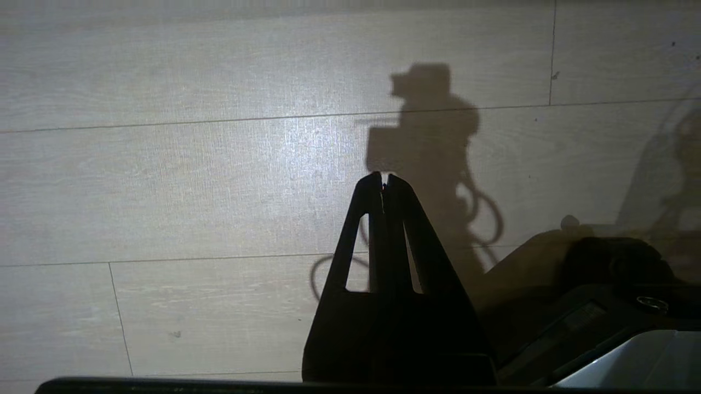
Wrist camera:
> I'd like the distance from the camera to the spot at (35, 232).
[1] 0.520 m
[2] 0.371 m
1
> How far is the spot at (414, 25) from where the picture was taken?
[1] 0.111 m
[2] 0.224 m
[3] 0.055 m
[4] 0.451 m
4
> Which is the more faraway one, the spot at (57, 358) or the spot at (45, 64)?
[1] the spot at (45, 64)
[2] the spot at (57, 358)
2
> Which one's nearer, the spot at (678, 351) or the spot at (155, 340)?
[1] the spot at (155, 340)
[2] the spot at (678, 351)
2
